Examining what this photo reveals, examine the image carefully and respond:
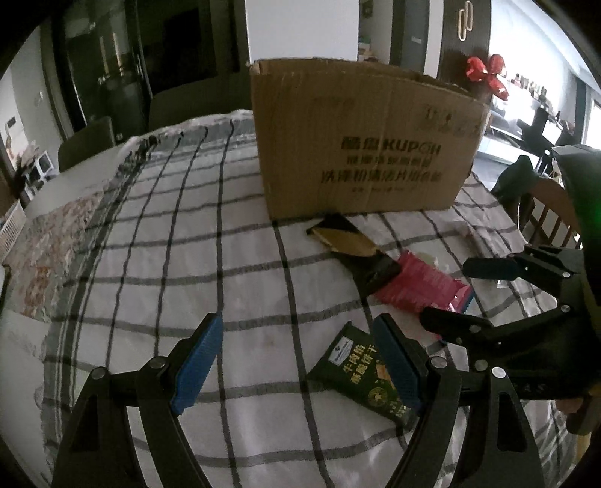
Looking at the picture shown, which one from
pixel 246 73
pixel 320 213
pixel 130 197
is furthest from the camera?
pixel 246 73

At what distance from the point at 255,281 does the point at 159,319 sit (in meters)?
0.095

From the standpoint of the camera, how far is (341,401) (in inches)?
5.20

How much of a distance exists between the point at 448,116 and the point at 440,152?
39 millimetres

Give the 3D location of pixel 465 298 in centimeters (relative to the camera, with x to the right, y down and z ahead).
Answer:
(14.1, 3.6, 15.4)

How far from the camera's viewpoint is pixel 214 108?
1.730ft

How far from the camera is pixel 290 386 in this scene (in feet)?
0.460

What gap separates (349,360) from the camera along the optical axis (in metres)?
0.140

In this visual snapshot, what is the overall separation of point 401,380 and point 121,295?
24.6cm

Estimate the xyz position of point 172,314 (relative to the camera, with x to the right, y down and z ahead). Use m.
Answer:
(-0.108, 0.051, 0.174)

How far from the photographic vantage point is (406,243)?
0.215 m

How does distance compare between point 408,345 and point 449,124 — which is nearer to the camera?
point 408,345

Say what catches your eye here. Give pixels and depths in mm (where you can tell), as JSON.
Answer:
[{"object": "wooden chair", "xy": [544, 213]}, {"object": "pink packet", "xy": [424, 284], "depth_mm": 163}, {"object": "patterned cloth", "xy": [49, 256]}, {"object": "brown cardboard box", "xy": [361, 138], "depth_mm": 165}, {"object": "red bow", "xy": [488, 73]}, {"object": "black-and-gold packet", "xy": [349, 240], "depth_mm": 200}]

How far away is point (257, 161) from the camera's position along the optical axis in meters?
0.320

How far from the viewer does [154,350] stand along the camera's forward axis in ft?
0.501

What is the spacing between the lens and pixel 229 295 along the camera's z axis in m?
0.185

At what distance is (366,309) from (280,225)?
0.118 metres

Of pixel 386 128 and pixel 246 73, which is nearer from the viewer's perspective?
pixel 386 128
